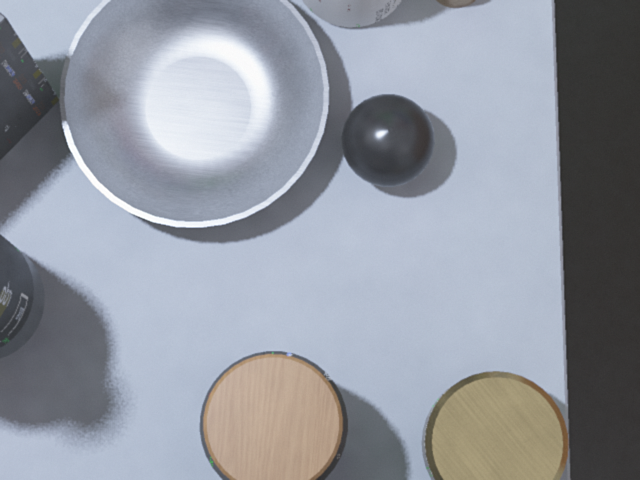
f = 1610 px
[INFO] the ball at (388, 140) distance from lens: 37.4 inches.
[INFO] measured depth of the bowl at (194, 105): 39.6 inches.
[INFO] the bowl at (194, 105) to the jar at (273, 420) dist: 9.0 inches.
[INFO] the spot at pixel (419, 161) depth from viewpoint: 37.9 inches.
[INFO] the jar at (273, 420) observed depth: 34.7 inches.
